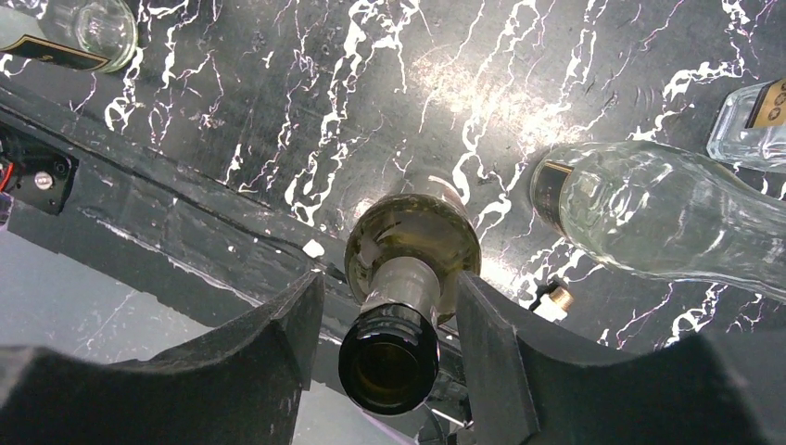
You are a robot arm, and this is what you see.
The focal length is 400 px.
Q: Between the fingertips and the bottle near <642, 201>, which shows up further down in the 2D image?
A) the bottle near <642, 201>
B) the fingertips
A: B
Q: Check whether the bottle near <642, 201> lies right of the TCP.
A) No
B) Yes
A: B
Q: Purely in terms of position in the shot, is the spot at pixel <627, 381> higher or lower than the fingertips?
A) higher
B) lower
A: B
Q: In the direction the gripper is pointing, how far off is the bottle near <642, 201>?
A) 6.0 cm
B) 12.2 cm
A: A
